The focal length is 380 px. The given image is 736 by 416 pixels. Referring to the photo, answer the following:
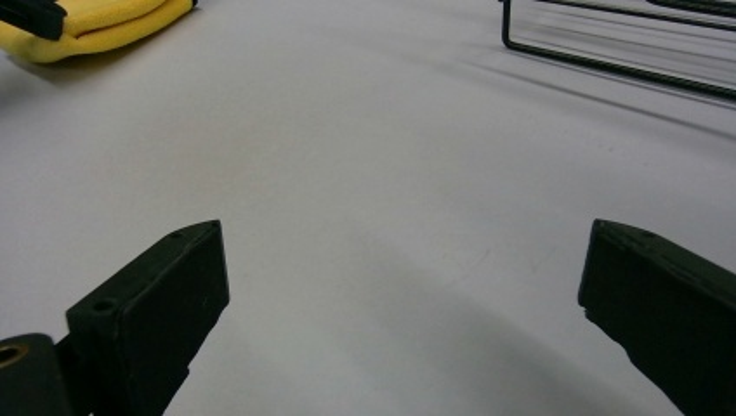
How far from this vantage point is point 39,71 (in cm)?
37.7

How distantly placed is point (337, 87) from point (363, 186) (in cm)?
9.3

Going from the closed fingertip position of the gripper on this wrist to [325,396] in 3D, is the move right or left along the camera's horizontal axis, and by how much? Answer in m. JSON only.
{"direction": "left", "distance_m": 0.024}

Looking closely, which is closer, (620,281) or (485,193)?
(620,281)

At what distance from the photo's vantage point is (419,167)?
0.634 feet

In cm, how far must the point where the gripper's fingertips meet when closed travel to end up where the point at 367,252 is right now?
5.8

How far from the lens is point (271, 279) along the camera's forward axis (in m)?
0.17

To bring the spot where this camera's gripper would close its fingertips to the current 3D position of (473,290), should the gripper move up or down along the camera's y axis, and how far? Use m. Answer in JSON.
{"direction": "down", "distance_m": 0.026}

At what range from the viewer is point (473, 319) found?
140 mm

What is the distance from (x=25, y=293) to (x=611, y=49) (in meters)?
0.35

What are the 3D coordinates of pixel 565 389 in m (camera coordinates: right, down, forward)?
(0.064, 0.059, 0.121)

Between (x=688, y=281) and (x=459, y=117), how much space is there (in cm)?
15.7

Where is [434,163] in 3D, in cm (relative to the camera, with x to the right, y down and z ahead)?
(3.4, -2.2, 19.2)

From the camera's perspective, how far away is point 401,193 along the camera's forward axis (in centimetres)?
18.5

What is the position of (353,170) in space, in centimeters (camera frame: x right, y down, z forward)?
(-0.7, -2.0, 20.1)

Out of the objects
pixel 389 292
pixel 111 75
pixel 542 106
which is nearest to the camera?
pixel 389 292

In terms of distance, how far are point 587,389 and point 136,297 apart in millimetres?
130

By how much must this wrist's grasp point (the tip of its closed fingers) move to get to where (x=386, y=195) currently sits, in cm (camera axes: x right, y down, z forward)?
(0.1, -1.3, 7.4)

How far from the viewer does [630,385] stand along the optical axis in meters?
0.12

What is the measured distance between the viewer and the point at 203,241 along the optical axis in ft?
0.28

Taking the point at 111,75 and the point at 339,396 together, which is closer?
the point at 339,396

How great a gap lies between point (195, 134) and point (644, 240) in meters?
0.25

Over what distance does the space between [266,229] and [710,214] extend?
0.623 ft

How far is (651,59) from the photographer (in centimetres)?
20.8

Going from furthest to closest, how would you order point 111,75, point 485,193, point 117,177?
point 111,75, point 117,177, point 485,193

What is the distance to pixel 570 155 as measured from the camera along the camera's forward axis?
0.18 metres

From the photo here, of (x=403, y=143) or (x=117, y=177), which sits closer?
(x=403, y=143)
